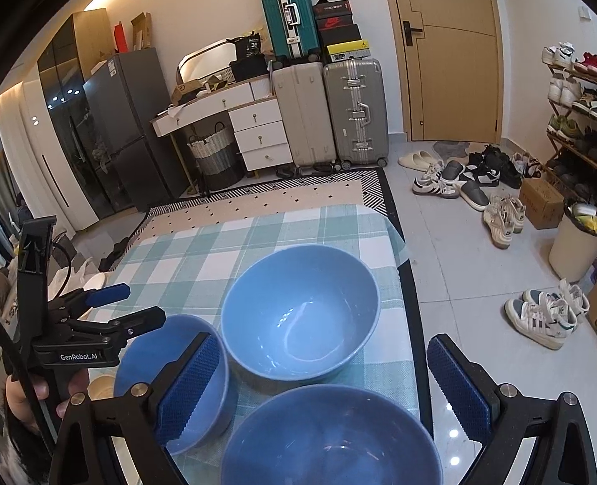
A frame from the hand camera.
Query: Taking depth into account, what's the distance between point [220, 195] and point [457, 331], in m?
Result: The estimated distance from point [457, 331] to point [220, 195] is 1.745 m.
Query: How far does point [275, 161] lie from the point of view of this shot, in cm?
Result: Along the camera's viewing axis, point [275, 161] is 178.1 cm out.
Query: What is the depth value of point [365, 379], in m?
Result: In this image, the depth of point [365, 379] is roughly 0.255 m.
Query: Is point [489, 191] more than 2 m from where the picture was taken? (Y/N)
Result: N.
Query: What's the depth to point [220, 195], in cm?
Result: The camera is separated from point [220, 195] by 186.4 cm.
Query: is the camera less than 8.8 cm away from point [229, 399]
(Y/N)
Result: N.
